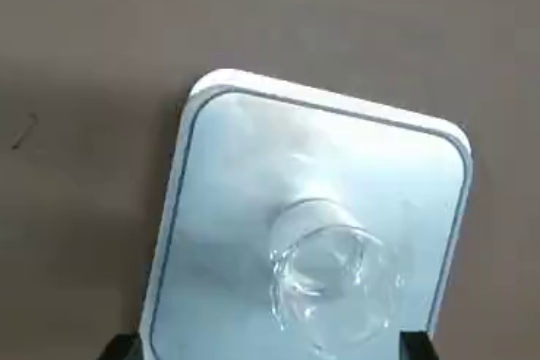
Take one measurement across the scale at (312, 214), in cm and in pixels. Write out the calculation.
Actual size ≈ 14.2 cm
Edge pixels: (154, 257), (436, 315)
Size in the image = sqrt((436 - 154)^2 + (315 - 257)^2) = 288 px
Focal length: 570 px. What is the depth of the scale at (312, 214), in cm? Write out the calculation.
Distance from the camera = focal length * actual size / size in the image = 570 * 14.2 / 288 = 28.1 cm
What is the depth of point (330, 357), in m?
0.279
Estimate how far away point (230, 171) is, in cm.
26.1
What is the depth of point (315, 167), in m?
0.266
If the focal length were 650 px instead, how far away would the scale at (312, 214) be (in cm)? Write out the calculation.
Distance from the camera = focal length * actual size / size in the image = 650 * 14.2 / 288 = 32.0 cm
